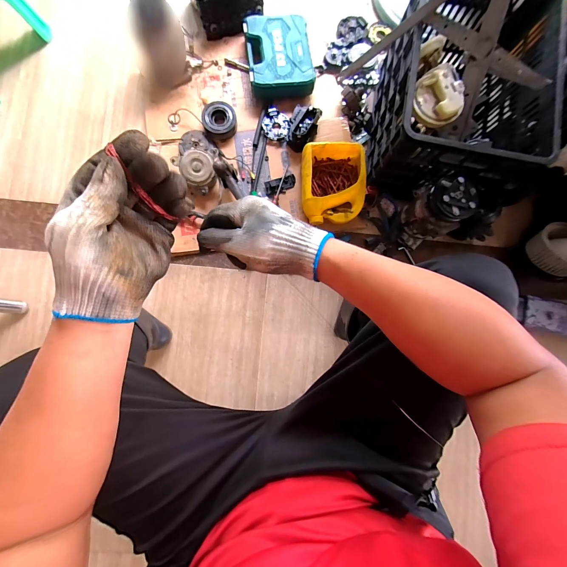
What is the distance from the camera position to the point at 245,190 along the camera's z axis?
31.77 inches

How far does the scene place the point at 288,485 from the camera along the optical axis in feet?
1.11

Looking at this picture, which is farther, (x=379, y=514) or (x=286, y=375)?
(x=286, y=375)

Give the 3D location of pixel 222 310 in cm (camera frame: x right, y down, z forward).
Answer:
(-18.6, 8.1, 78.4)

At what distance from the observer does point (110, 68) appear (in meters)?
0.85

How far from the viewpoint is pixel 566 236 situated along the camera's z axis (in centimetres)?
69.9

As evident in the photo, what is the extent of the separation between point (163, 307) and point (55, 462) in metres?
0.58

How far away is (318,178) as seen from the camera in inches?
30.81

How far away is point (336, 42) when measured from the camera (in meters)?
0.84

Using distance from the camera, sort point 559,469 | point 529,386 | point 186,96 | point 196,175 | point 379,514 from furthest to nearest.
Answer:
point 186,96 > point 196,175 > point 379,514 > point 529,386 > point 559,469

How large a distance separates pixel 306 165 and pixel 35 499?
0.77 meters

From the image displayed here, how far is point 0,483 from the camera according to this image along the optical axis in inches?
7.97

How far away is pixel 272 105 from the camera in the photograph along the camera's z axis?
0.83m

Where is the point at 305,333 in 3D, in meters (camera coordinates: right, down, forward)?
(0.069, 0.153, 0.795)

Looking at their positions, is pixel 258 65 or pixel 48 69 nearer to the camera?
pixel 258 65

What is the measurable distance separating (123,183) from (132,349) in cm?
37.8

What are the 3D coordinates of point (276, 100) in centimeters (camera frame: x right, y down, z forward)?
(-2.3, -59.2, 82.9)

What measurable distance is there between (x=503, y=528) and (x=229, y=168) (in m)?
0.80

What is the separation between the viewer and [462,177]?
0.62 m

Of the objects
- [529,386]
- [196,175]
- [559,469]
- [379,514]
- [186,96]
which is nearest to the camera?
[559,469]

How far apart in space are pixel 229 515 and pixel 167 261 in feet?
1.13

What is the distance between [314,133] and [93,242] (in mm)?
760
